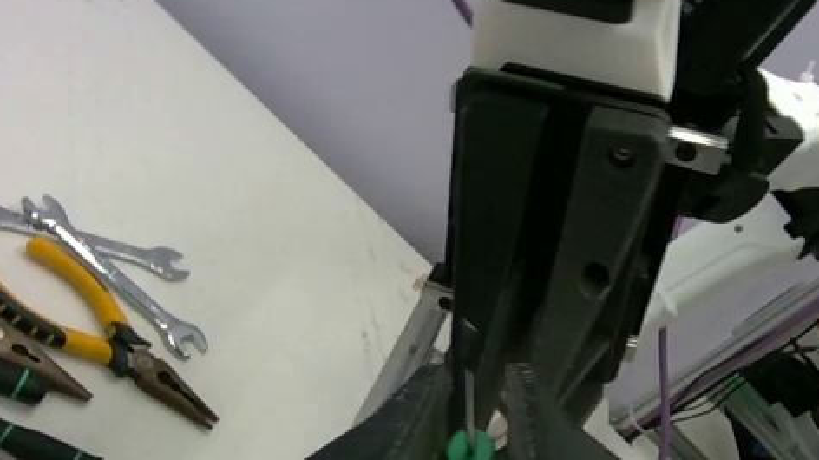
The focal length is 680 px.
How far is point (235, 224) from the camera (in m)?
0.595
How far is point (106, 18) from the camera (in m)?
0.634
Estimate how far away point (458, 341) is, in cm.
19.2
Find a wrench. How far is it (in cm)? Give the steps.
Location: (49, 219)
Endpoints: (28, 197), (187, 343)
Size in pixels = sqrt((187 - 28)**2 + (343 - 197)**2) = 216 px
Real size ~ 14.1 cm
Distance = focal length * real size / size in pixels = 680 * 14.1 / 216 = 44.4 cm
